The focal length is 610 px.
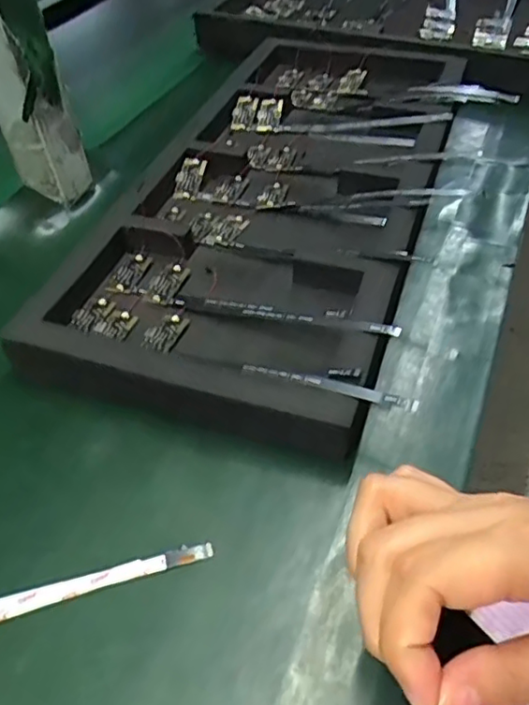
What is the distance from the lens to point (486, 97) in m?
0.55

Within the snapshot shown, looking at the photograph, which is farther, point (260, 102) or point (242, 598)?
point (260, 102)

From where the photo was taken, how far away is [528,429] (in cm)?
122.7

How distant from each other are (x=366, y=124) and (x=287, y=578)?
0.41m

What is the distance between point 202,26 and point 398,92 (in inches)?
9.86

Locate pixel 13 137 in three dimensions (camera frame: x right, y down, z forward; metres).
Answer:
(-0.191, -0.164, 0.458)

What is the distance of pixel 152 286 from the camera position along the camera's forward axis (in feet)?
1.37

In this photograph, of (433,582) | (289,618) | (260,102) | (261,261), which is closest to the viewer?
(433,582)

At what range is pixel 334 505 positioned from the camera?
31.6cm

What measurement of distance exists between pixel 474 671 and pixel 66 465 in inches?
9.29

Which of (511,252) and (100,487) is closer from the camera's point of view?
(100,487)

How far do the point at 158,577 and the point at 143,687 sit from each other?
0.05 meters

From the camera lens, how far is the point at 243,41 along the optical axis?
643 mm

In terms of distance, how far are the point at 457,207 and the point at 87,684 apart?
0.40 m

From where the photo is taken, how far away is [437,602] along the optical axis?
18.2cm

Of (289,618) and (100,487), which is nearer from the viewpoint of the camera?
(289,618)

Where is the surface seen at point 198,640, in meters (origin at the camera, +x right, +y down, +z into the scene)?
(-0.029, 0.128, 0.278)

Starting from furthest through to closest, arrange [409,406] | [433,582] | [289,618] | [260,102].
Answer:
[260,102] > [409,406] > [289,618] > [433,582]

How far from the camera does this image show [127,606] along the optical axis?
0.951 feet

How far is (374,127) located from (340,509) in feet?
1.19

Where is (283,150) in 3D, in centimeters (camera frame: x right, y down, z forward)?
(1.6, -17.7, 52.3)

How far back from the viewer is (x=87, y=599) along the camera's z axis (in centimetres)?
29.4

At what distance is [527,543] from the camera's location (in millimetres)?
187
